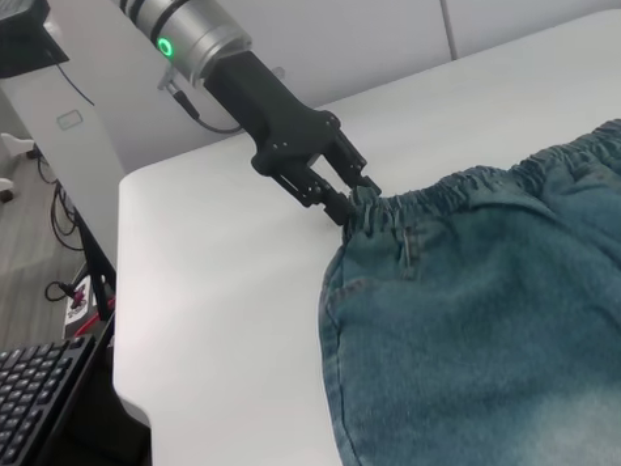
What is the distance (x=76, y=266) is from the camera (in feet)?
9.218

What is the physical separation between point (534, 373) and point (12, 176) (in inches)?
149.87

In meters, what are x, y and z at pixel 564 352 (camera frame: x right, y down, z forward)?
(0.141, 0.067, 0.436)

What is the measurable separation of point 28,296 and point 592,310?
252.5 centimetres

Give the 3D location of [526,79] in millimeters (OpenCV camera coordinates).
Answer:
(211, -150, 763)

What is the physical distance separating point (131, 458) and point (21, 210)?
2.803 metres

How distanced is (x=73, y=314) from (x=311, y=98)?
1.724m

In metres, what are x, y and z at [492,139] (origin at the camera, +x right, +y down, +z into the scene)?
(0.156, -0.080, 0.672)

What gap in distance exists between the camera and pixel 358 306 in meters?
0.525

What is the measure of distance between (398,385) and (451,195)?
18.6 centimetres

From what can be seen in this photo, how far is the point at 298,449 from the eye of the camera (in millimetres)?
444

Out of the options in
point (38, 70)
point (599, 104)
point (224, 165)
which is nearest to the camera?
point (599, 104)

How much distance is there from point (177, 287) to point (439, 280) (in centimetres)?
22.6

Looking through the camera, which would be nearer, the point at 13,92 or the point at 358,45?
the point at 358,45

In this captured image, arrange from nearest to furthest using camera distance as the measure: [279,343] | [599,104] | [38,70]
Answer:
[279,343] < [599,104] < [38,70]

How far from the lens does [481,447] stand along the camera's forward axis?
40.2 centimetres

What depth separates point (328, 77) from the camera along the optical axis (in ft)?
2.835

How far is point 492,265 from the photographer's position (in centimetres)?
51.9

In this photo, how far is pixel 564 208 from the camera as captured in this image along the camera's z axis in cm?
53.7

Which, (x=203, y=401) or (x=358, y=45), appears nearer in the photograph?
(x=203, y=401)

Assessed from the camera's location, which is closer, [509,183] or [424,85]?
[509,183]

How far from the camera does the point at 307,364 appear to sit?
504 millimetres

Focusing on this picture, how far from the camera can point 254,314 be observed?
570 mm
